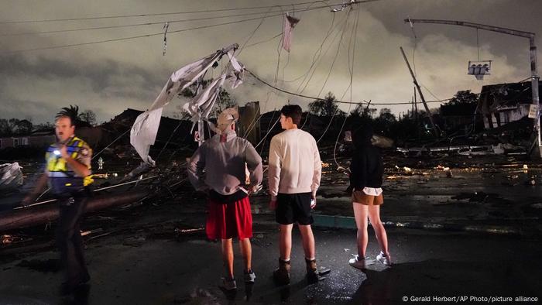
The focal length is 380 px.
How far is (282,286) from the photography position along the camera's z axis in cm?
404

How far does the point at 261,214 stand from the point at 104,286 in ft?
14.9

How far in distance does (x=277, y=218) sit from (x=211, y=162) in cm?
97

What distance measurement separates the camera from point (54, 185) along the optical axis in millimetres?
4000

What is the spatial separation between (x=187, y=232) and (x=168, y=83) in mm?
3178

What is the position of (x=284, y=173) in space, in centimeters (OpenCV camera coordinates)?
(15, 23, 409)

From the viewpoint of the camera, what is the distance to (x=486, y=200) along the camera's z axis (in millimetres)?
9211

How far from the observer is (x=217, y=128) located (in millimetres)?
4004

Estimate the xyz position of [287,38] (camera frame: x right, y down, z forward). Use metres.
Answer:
(0.44, -3.04, 9.98)

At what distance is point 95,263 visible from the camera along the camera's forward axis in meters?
5.18

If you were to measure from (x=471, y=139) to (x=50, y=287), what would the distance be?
30260mm

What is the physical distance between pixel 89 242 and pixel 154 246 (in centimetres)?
127

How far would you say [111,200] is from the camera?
9922 millimetres

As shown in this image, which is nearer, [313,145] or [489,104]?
[313,145]

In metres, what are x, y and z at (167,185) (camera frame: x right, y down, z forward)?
(-3.10, 0.99, 11.25)

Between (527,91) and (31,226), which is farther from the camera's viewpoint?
(527,91)

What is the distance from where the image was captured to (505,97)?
33562mm

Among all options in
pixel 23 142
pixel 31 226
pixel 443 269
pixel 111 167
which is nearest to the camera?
pixel 443 269

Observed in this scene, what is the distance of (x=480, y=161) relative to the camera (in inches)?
816

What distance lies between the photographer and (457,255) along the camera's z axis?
491 centimetres

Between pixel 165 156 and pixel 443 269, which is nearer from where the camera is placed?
pixel 443 269

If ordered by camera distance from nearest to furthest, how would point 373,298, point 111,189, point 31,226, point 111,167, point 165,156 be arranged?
point 373,298
point 31,226
point 111,189
point 111,167
point 165,156

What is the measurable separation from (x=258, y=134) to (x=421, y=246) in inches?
727
